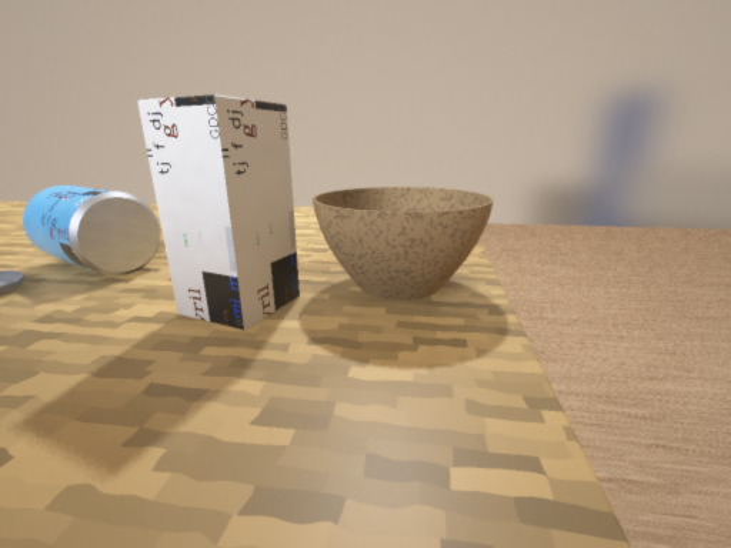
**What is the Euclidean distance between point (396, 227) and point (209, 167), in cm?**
about 11.2cm

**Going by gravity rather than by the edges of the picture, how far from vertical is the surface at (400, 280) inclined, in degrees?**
about 33 degrees

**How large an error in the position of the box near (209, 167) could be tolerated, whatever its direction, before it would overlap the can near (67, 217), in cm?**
about 10.7cm

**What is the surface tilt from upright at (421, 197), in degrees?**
about 11 degrees

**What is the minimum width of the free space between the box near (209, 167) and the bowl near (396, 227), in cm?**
about 1.5cm

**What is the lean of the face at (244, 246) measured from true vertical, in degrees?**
about 0 degrees

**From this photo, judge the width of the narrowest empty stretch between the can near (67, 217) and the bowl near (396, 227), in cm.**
about 16.5cm

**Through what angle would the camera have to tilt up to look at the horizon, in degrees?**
about 19 degrees

